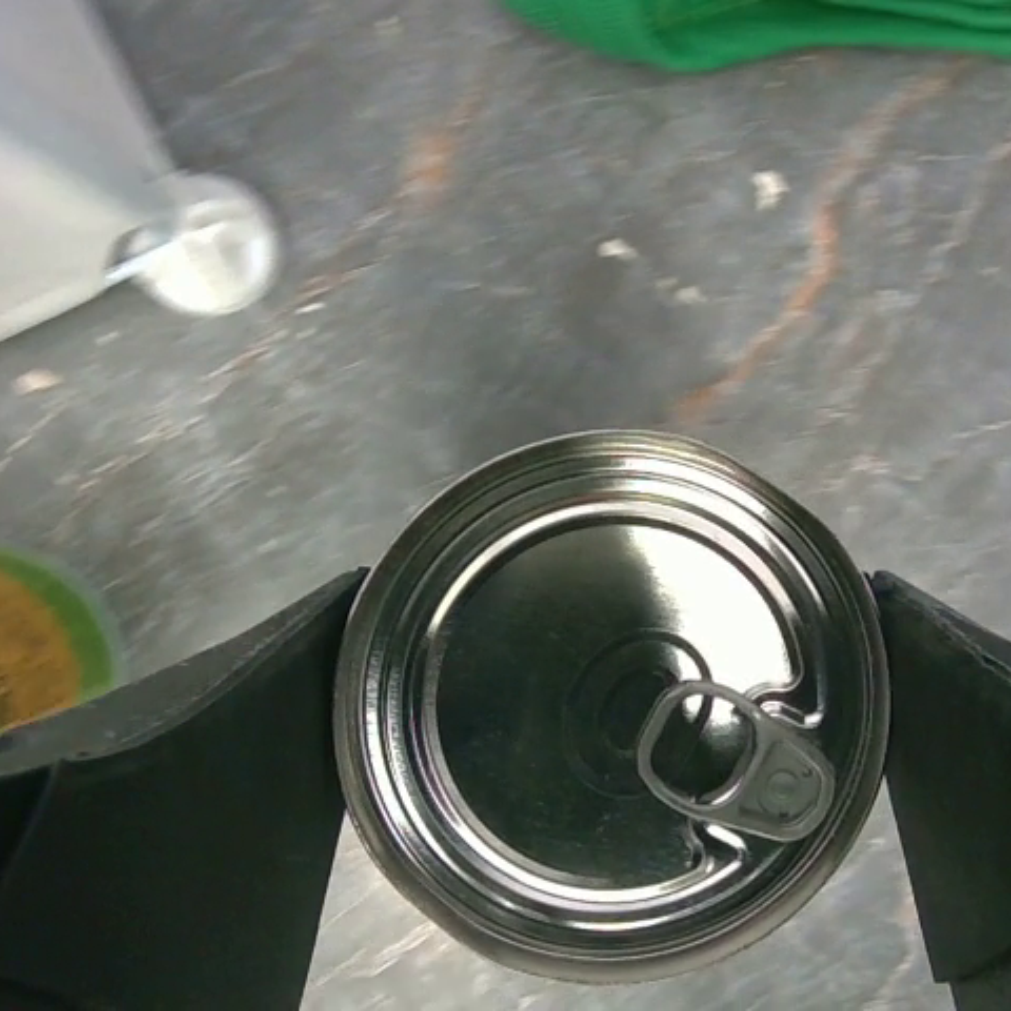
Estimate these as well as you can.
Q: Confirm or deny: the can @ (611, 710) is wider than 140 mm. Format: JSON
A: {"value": false}
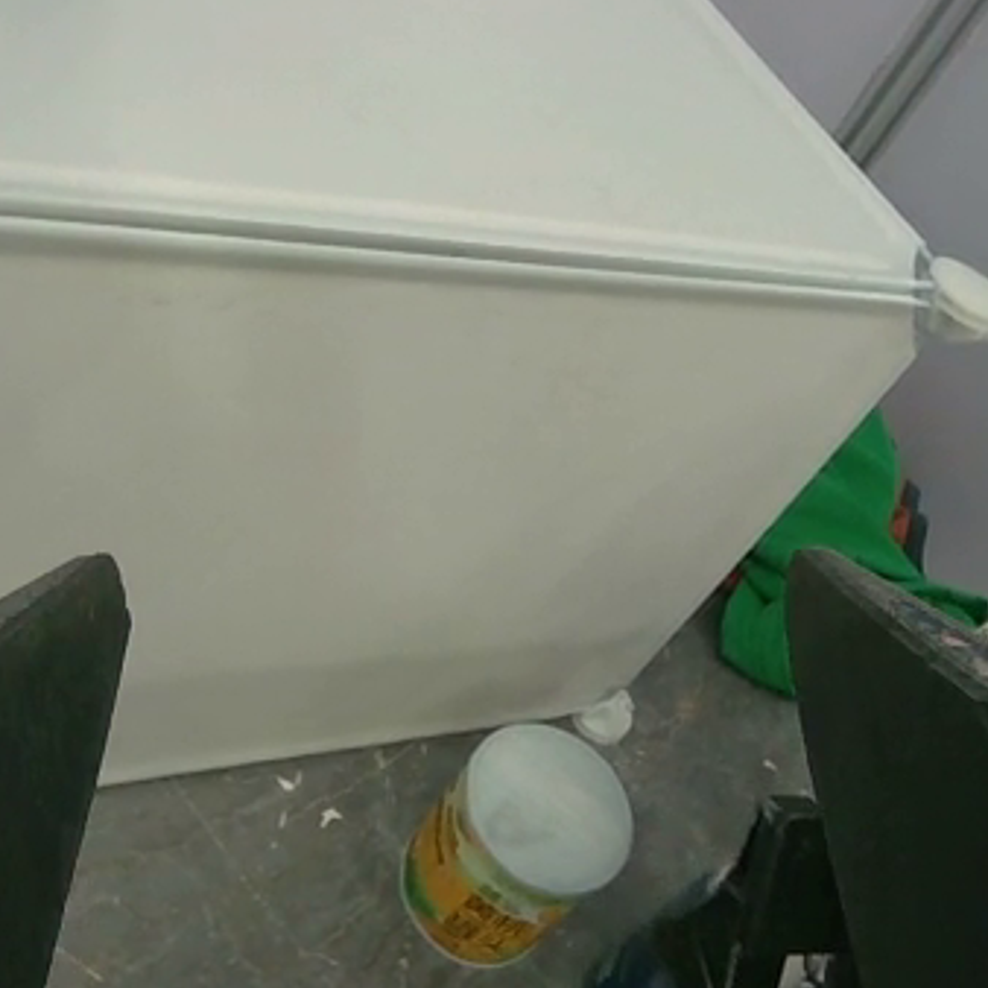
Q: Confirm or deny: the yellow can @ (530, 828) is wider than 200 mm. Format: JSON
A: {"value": false}
